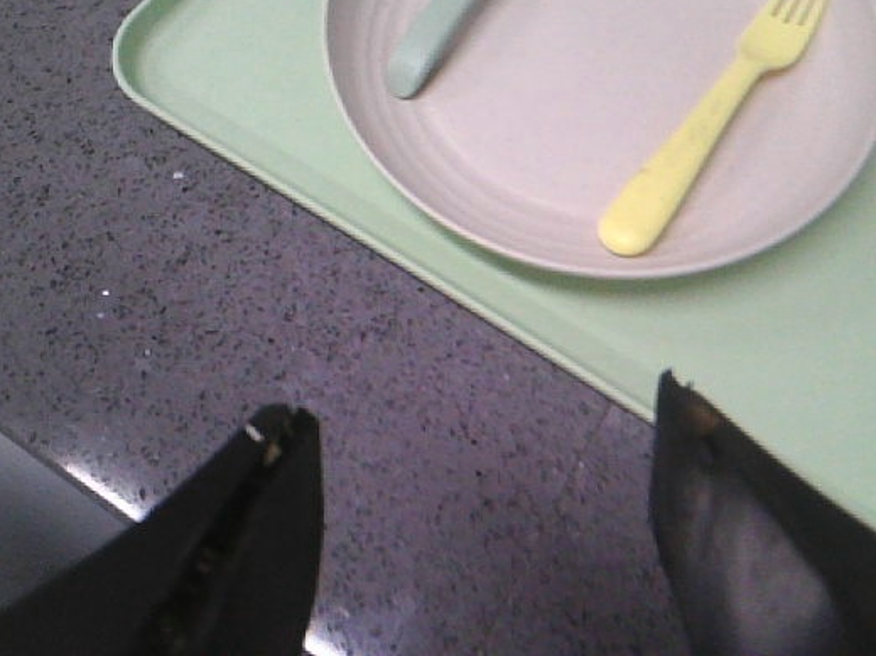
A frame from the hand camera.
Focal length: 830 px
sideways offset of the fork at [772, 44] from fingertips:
Right by 125mm
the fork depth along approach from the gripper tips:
262mm
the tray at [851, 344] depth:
303mm
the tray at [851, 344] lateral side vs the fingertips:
Right
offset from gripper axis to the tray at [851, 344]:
Right by 135mm, down by 74mm
